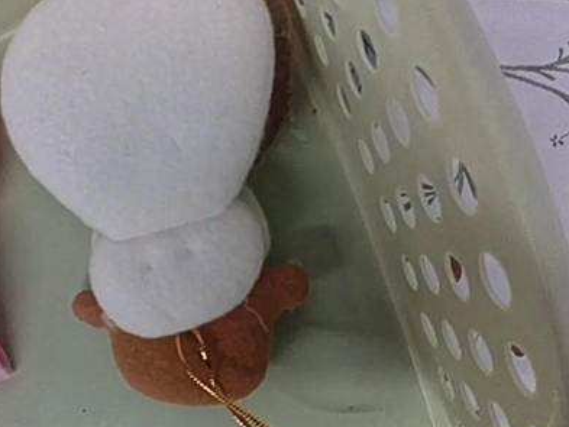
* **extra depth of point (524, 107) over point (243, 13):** 1 inch
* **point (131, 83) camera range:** 5 inches
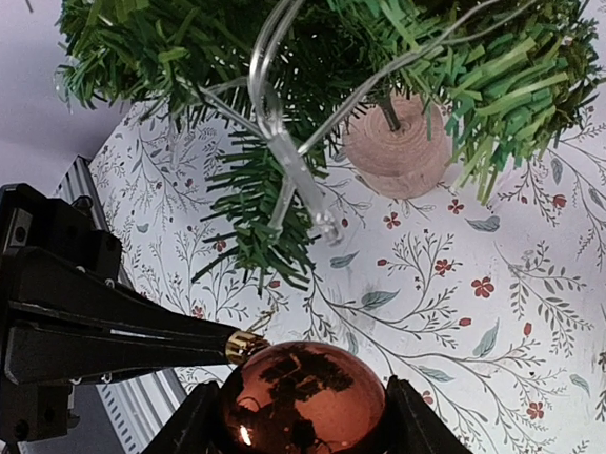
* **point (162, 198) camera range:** 17 inches
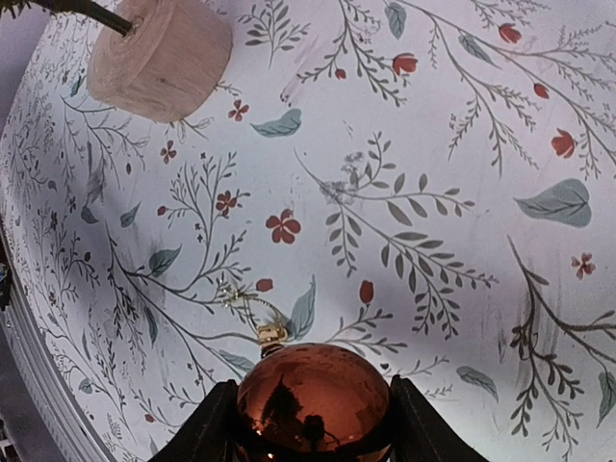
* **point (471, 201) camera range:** 5 inches
